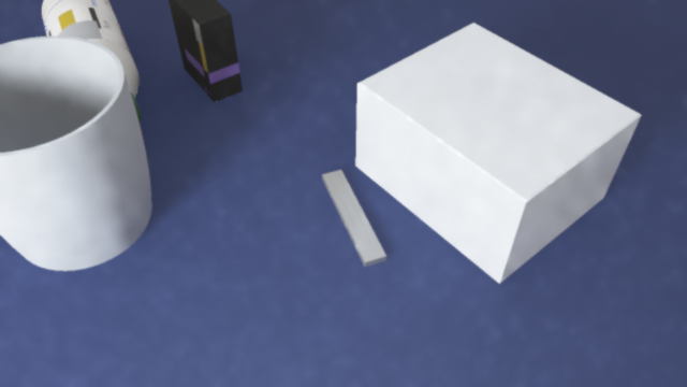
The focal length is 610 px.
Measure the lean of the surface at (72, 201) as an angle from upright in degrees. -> 2
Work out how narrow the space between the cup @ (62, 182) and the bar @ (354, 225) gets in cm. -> 9
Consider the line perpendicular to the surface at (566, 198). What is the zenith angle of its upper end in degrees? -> 90
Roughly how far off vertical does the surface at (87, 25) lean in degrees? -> 81
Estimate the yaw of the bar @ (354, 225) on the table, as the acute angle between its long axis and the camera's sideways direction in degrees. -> 70
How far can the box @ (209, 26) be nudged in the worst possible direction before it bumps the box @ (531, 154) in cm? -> 10
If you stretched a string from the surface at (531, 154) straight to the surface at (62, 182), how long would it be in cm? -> 20
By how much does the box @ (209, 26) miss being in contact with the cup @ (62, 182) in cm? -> 7
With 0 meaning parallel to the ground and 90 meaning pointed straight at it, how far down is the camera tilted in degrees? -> 47
